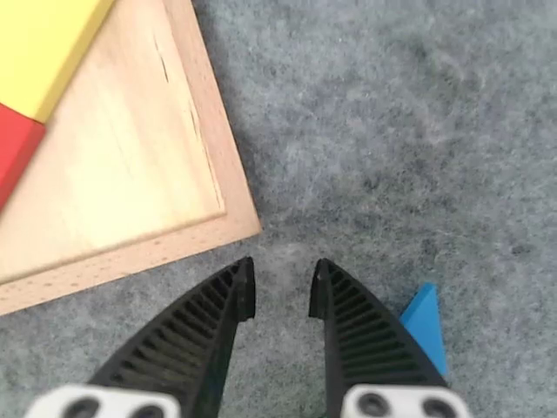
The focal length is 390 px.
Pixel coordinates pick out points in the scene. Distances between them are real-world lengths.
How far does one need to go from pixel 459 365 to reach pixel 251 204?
10.6cm

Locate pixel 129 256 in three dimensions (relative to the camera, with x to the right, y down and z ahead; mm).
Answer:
(-51, 18, 139)

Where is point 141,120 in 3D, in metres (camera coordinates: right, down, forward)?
(-0.049, -0.031, 0.146)

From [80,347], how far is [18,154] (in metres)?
0.072

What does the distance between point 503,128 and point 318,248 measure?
0.090 m

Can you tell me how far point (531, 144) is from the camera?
162mm

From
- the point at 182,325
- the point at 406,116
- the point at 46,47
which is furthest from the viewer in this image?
the point at 406,116

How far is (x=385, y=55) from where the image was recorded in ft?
0.515

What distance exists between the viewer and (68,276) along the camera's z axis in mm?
136

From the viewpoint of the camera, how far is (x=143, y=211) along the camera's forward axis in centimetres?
14.6

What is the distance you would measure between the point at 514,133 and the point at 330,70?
0.262 ft

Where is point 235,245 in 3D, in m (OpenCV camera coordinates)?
(-0.015, 0.016, 0.151)

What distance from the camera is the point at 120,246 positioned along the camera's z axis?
14.4cm

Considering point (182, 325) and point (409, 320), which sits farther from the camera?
point (409, 320)

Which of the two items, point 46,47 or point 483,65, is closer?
point 46,47

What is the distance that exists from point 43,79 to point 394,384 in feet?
0.459

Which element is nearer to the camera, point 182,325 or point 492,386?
point 182,325

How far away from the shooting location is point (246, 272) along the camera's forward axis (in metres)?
0.122

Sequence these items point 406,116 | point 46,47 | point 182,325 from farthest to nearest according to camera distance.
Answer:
point 406,116 → point 46,47 → point 182,325

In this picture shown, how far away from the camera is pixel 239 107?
0.500ft

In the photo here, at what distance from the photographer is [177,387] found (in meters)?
0.079

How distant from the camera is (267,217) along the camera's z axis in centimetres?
15.2

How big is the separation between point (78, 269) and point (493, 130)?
0.545ft
